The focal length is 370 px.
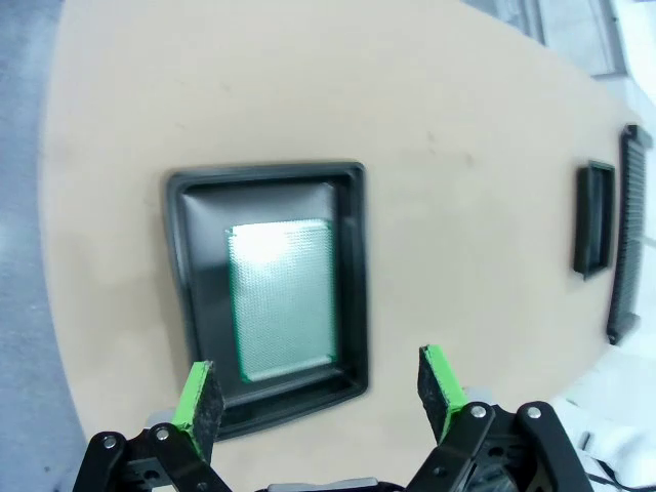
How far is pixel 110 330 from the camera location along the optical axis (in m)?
0.216

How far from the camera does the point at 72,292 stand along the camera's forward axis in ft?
0.661

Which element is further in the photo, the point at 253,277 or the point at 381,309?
the point at 381,309

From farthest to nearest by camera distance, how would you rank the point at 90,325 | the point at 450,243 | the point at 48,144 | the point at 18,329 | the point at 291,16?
the point at 18,329, the point at 450,243, the point at 291,16, the point at 90,325, the point at 48,144

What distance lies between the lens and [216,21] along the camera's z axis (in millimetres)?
221

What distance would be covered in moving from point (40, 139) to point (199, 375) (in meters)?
0.187

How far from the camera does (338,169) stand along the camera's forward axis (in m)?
0.249

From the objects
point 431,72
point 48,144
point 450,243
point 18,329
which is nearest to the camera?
point 48,144

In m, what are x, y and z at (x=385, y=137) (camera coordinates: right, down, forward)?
(0.049, -0.094, 0.298)

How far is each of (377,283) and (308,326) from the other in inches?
2.82

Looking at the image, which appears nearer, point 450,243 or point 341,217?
point 341,217

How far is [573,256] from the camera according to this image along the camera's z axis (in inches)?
19.53

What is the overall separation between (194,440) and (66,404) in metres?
1.216

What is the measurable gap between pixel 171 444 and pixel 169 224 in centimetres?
15.6

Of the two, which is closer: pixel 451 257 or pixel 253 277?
pixel 253 277

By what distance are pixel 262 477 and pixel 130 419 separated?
0.132m

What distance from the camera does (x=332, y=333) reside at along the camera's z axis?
11.78 inches

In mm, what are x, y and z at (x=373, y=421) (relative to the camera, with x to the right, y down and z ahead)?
(46, 169, 338)

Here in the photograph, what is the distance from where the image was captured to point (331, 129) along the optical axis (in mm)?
275

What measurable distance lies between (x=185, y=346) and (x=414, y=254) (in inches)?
8.25

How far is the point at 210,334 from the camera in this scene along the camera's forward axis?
24.9cm

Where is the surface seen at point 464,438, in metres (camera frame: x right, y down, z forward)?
(0.036, 0.049, 0.084)

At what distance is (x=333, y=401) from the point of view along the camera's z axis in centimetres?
27.9
